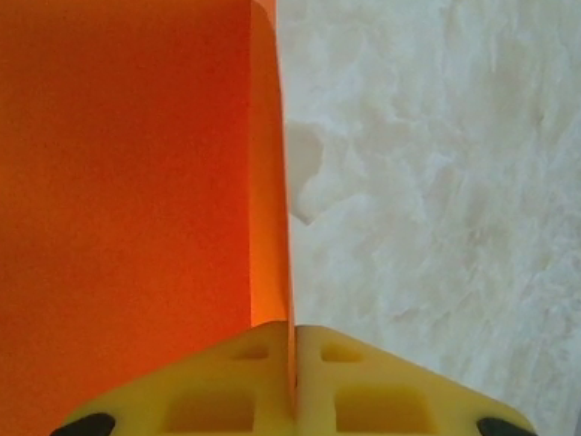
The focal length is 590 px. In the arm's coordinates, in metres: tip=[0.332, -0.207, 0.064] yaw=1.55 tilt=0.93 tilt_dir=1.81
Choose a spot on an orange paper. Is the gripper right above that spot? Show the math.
Orange paper: at (56, 209)
Where the gripper would land: (121, 273)
Gap right in the picture ~ -0.012 m
Gap up in the picture ~ 0.017 m
Picture right, in the arm's axes = (cos(yaw), sin(yaw)) = (cos(1.55), sin(1.55)) = (0.021, 1.000)
Picture up, in the arm's axes = (-sin(yaw), cos(yaw)) = (-1.000, 0.021)
Move = gap right * picture right + gap up * picture up = -0.012 * (0.021, 1.000) + 0.017 * (-1.000, 0.021) = (-0.017, -0.012) m
Goal = tip + move = (0.332, -0.207) + (-0.017, -0.012) = (0.315, -0.219) m
Distance to move = sqrt((-0.017)**2 + (-0.012)**2) = 0.021 m
Lined up (within 0.02 m)? 0.021 >= 0.02, so no
